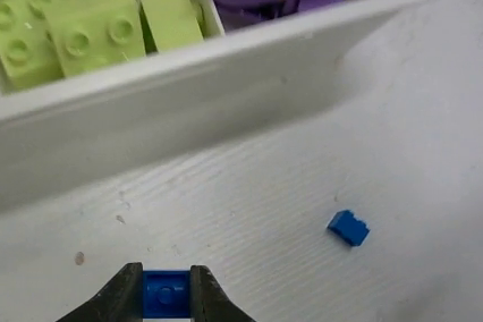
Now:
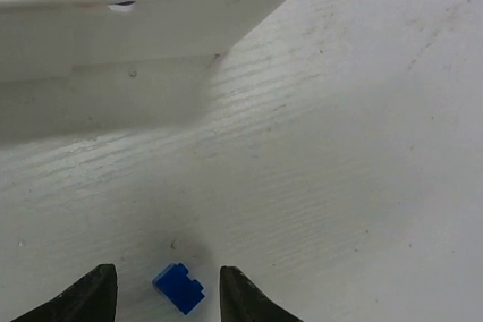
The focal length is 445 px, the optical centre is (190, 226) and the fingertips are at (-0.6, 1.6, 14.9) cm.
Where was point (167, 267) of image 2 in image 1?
[337, 214]
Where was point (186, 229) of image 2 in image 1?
[343, 186]
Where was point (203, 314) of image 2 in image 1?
[369, 245]
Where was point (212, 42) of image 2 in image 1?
[340, 49]
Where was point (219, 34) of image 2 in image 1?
[347, 43]
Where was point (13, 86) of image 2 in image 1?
[207, 105]
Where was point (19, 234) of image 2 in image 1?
[230, 207]
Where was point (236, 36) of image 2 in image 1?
[356, 41]
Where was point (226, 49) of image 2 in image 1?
[345, 51]
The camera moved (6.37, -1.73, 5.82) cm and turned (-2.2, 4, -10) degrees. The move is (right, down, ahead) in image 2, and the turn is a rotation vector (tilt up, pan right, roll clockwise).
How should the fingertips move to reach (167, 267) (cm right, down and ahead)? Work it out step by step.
Same point in image 1: (337, 214)
Lens distortion: small
With the camera's turn undone = (337, 214) rotated by (2.2, -4, 10) degrees = (305, 220)
Disparity in x = 305 − 167 = 138 px
Pixels from centre = 305 − 190 = 115 px
Depth = (focal length × move right − pixels from centre × move ahead) ÷ disparity = (445 × 6.37 − 115 × 5.82) ÷ 138 = (2834.65 − 669.3) ÷ 138 = 2165.35 ÷ 138 = 15.7 cm
Right of the camera = (x − centre x) × depth ÷ focal length = (167 − 190) × 15.7 ÷ 445 = -0.8 cm
Down from the camera = (y − centre y) × depth ÷ focal length = (267 − 226) × 15.7 ÷ 445 = 1.4 cm
From the fingertips = (right, down, depth) − fingertips = (-0.8, 1.4, 15.7) − (-0.6, 1.6, 14.9) = (-0.2, -0.2, 0.8) cm
Between the fingers? maybe
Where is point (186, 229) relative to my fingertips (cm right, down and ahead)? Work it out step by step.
Same point in image 1: (343, 186)
Lens distortion: small
With the camera's turn undone = (343, 186) rotated by (2.2, -4, 10) degrees = (316, 194)
Disparity in x = 316 − 186 = 130 px
Pixels from centre = 316 − 190 = 126 px
Depth = (focal length × move right − pixels from centre × move ahead) ÷ disparity = (445 × 6.37 − 126 × 5.82) ÷ 130 = (2834.65 − 733.32) ÷ 130 = 2101.33 ÷ 130 = 16.2 cm
Right of the camera = (x − centre x) × depth ÷ focal length = (186 − 190) × 16.2 ÷ 445 = -0.1 cm
Down from the camera = (y − centre y) × depth ÷ focal length = (229 − 226) × 16.2 ÷ 445 = 0.1 cm
From the fingertips = (right, down, depth) − fingertips = (-0.1, 0.1, 16.2) − (-0.6, 1.6, 14.9) = (0.5, -1.5, 1.3) cm
Between the fingers? no
